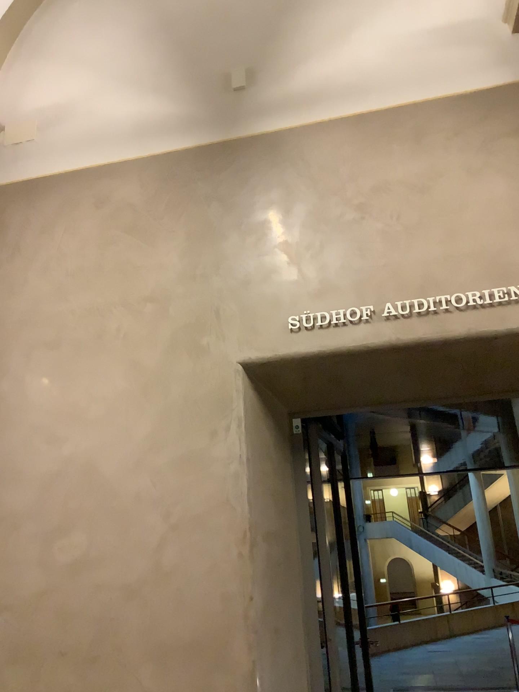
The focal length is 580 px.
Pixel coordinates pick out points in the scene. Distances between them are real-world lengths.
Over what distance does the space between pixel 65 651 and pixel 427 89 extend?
369cm

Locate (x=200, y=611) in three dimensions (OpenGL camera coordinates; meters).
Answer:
(-0.28, -1.31, -2.78)

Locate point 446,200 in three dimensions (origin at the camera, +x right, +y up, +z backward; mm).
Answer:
(1042, 770, -3195)

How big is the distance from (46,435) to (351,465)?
2.61 meters

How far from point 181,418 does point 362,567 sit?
243cm

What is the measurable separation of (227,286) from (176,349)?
46 cm

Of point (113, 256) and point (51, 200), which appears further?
point (51, 200)

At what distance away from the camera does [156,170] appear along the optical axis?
373 centimetres

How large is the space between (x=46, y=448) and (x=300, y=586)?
1637mm

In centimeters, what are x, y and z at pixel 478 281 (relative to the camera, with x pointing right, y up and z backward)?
(115, 30, -301)

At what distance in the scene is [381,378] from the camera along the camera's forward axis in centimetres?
325

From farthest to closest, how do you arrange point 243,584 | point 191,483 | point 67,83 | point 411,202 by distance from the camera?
point 67,83, point 411,202, point 191,483, point 243,584

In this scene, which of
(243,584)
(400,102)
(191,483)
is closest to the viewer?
(243,584)

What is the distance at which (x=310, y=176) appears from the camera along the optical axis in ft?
11.3

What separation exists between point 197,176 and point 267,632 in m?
2.64

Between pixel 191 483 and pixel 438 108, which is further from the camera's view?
pixel 438 108

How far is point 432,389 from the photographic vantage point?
3.31 meters

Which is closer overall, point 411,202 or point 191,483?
point 191,483

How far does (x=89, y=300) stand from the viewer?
3.51 metres

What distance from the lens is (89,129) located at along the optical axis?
156 inches

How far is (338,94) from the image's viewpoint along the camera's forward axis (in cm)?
359

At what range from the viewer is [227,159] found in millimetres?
3631

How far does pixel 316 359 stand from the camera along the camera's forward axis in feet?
10.2
